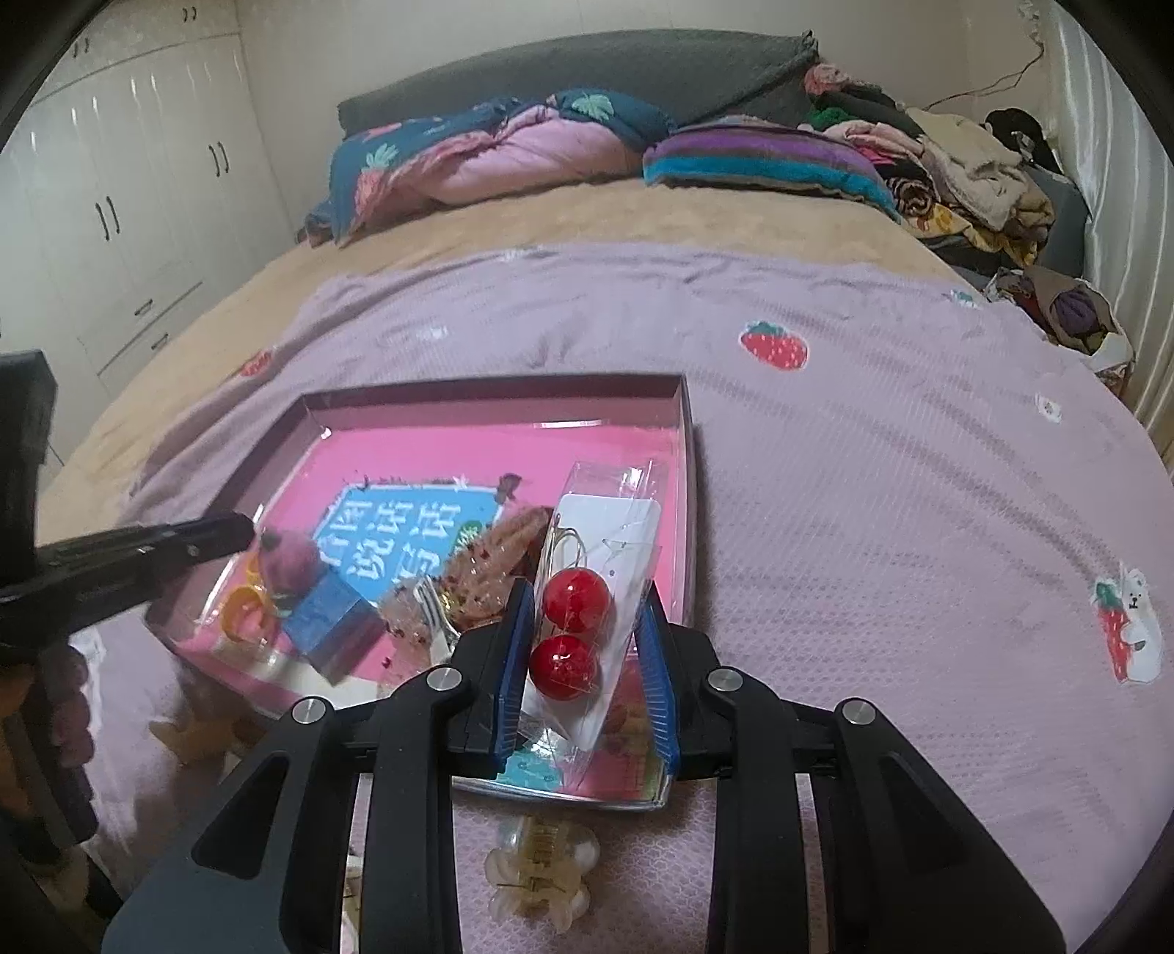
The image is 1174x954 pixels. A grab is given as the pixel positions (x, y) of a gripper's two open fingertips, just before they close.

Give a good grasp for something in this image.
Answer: [[580, 767], [580, 838]]

